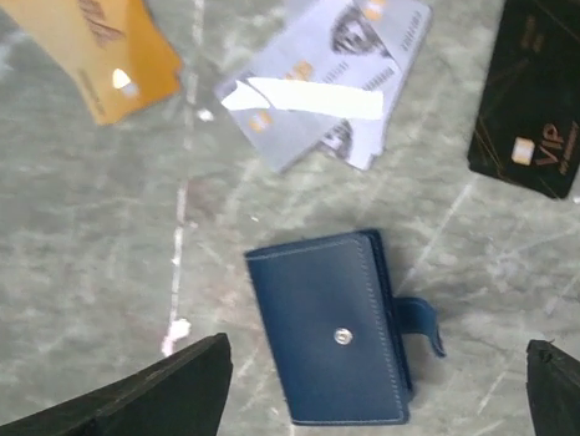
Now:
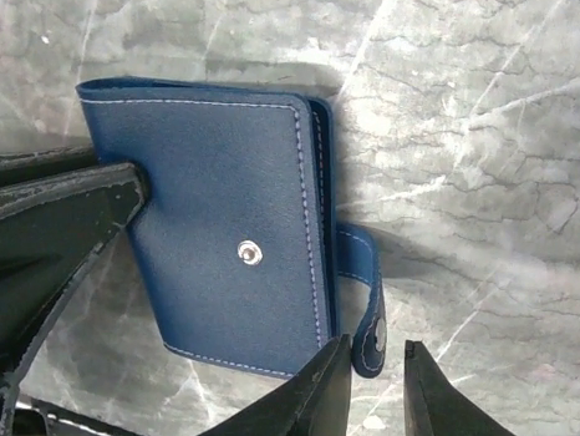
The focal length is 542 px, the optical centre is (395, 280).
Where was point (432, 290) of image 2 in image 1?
[477, 360]
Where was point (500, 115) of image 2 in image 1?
[516, 253]
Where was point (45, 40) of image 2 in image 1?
[254, 219]
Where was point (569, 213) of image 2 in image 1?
[555, 304]
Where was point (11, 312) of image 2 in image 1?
moved
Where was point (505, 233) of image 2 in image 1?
[521, 318]
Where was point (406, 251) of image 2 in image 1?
[463, 334]
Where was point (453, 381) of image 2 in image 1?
[489, 426]
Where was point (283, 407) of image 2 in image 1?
on the gripper
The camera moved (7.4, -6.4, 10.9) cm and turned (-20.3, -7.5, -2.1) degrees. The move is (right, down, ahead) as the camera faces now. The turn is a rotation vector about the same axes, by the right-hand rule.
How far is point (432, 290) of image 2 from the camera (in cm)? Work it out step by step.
In image 1: (477, 360)
Lens distortion: small
With the camera's turn undone = (477, 360) rotated by (20.3, 7.5, 2.1) degrees = (554, 169)
Parallax in x = 554 - 432 = 122 px
Pixels from centre = 554 - 395 = 159 px
Depth = (focal length * move right - pixels from centre * move ahead) / parallax = (542 * 7.4 - 159 * 10.9) / 122 = (4010.8 - 1733.1) / 122 = 2277.7 / 122 = 18.7 cm
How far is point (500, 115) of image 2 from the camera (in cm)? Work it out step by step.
In image 1: (516, 253)
Lens distortion: small
With the camera's turn undone = (516, 253) rotated by (20.3, 7.5, 2.1) degrees = (613, 49)
Parallax in x = 613 - 500 = 113 px
Pixels from centre = 613 - 395 = 218 px
Depth = (focal length * move right - pixels from centre * move ahead) / parallax = (542 * 7.4 - 218 * 10.9) / 113 = (4010.8 - 2376.2) / 113 = 1634.6 / 113 = 14.5 cm
